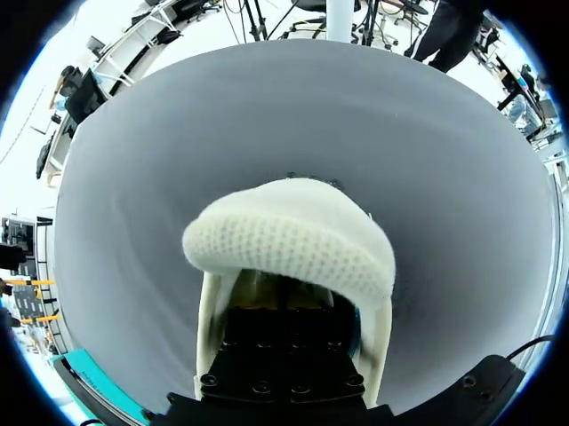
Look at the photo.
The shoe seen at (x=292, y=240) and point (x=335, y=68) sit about 217 millimetres from each other.
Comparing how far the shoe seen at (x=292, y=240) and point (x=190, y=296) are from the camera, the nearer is the shoe seen at (x=292, y=240).
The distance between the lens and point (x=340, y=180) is 142 millimetres.
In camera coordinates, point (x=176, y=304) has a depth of 147 millimetres.
